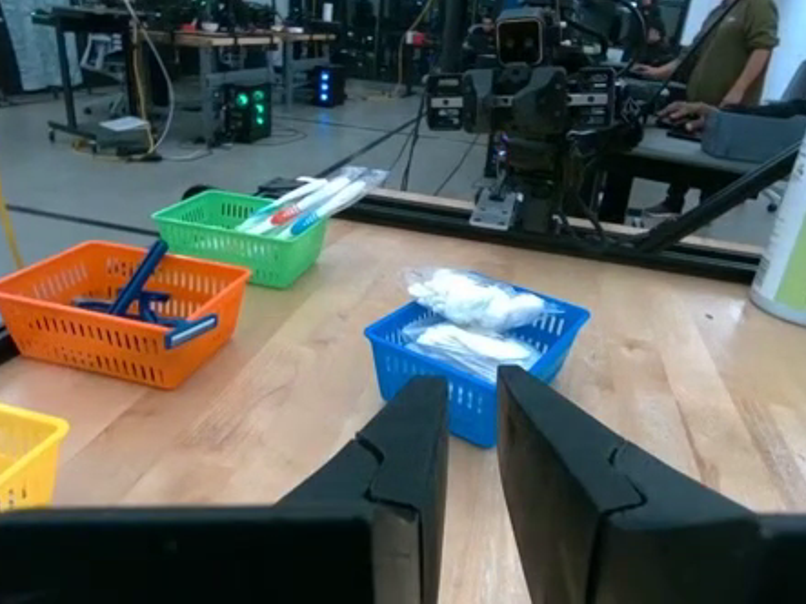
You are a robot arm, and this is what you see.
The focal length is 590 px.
Q: Robot, how far forward along the gripper's pointing direction is the orange tray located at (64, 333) from your fingertips, in centimetres? Just the number.
A: 26.4
Q: Should the hand be moved left or right to match up with the orange tray?
A: left
